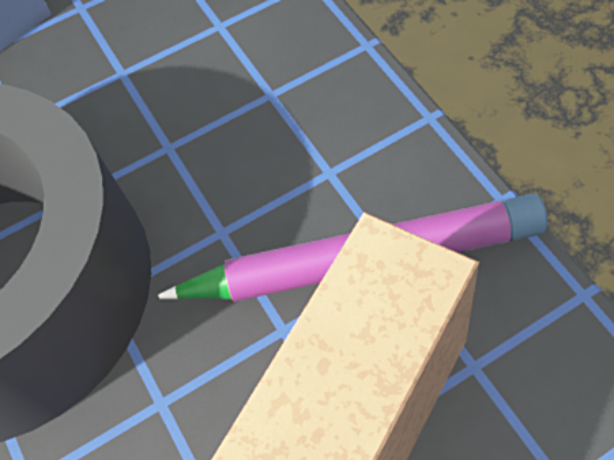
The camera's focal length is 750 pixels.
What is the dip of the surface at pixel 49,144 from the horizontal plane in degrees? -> 0
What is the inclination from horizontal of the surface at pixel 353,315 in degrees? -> 0
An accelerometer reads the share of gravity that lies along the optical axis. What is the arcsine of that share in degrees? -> 60
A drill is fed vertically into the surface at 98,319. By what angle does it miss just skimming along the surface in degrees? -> 0
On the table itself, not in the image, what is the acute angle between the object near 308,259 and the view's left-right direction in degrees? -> 10
